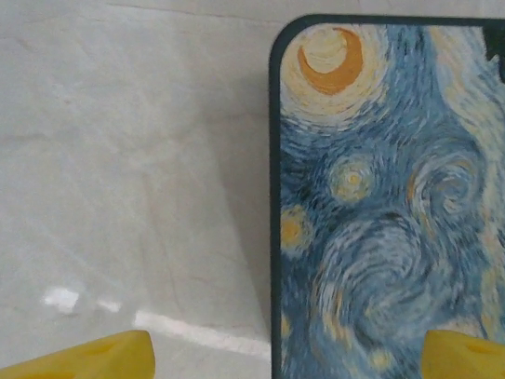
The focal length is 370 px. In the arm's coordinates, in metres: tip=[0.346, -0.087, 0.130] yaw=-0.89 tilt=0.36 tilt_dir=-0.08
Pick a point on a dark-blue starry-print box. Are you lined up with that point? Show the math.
Dark-blue starry-print box: at (430, 166)
Spot straight below the gripper: (235, 238)
Error right in the picture ≈ 0.059 m
Error up in the picture ≈ 0.044 m
Picture right, in the arm's axes = (cos(yaw), sin(yaw)) = (cos(-0.89), sin(-0.89)) = (0.629, -0.777)
Picture up, in the arm's axes = (-sin(yaw), cos(yaw)) = (0.777, 0.629)
Move = error right · picture right + error up · picture up = 0.059 · (0.629, -0.777) + 0.044 · (0.777, 0.629) = (0.071, -0.018) m
New position = tip + move = (0.346, -0.087) + (0.071, -0.018) = (0.417, -0.105) m
Distance to move = √(0.071² + (-0.018)²) = 0.073 m
Lined up (within 0.02 m)? 0.073 ≥ 0.02, so no
